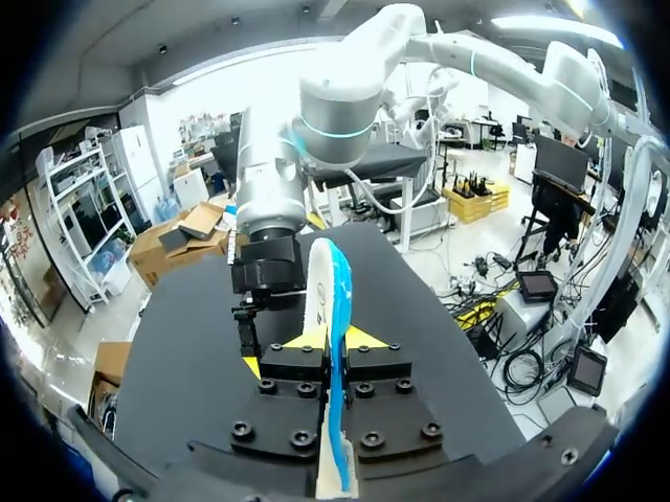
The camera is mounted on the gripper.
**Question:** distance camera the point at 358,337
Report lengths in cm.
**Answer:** Around 10.4 centimeters.

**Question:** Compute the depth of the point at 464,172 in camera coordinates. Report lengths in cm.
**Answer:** Roughly 318.4 centimeters.

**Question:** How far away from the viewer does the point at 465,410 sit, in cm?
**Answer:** About 19.4 centimeters.

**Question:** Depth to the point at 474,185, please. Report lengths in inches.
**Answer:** Roughly 73.1 inches.

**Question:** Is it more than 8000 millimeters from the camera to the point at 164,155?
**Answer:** nope

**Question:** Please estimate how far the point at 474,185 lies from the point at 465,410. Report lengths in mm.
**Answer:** That's roughly 2215 millimeters.

